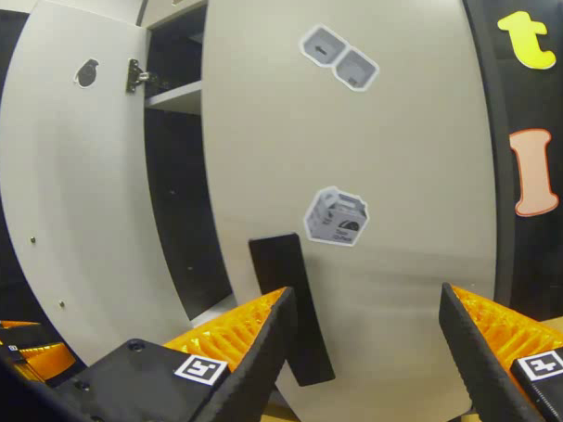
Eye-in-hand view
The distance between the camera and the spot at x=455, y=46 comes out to 19.6 cm.
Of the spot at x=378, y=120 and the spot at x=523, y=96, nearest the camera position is the spot at x=378, y=120.
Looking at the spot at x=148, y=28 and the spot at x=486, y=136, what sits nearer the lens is the spot at x=486, y=136.
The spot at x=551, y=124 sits 58.8 cm from the camera.
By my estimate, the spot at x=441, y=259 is 24.4 cm from the camera.
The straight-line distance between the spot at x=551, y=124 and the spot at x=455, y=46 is 78.4 cm.
